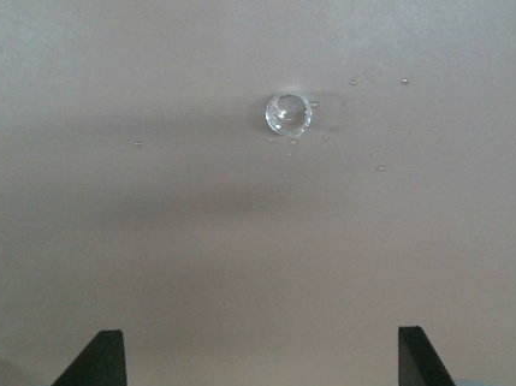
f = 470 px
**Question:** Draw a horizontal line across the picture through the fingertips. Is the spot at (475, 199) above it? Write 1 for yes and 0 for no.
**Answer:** 1

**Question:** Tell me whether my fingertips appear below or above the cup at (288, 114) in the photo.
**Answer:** below

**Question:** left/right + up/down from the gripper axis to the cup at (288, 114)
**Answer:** right 0.008m and up 0.074m

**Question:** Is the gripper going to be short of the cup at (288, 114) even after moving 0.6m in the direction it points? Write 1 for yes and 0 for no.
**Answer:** 0

